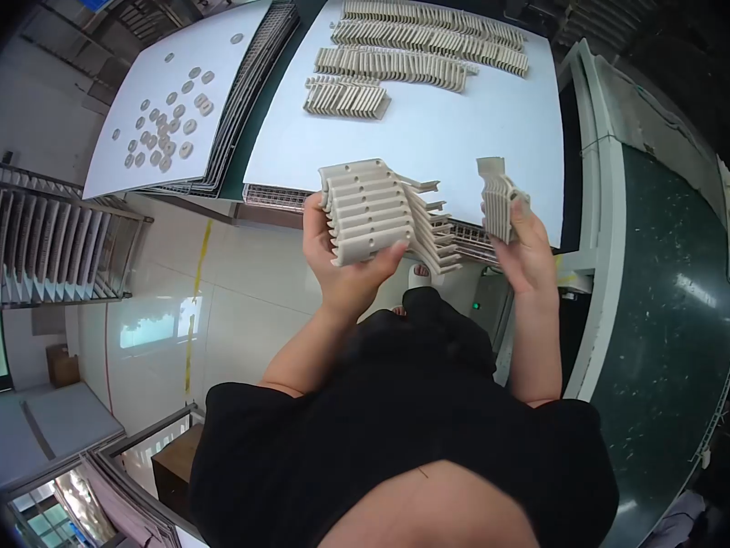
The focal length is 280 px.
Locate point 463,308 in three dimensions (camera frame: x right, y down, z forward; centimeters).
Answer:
(48.4, 16.8, 131.4)

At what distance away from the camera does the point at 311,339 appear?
11.33 inches

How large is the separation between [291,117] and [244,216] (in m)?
1.181

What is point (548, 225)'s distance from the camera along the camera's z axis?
416 millimetres

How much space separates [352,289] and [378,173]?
9.3 cm

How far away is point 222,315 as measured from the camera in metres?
1.561

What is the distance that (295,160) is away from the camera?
1.514 feet

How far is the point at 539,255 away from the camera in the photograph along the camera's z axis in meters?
0.266

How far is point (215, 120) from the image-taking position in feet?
1.485

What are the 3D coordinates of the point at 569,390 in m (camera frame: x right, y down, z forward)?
(0.453, 0.257, 0.457)

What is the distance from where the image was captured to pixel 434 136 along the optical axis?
44.0 centimetres

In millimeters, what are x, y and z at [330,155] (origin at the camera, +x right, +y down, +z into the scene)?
(-59, -207, 455)

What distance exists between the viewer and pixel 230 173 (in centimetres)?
56.5

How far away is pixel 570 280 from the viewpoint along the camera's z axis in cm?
58.9
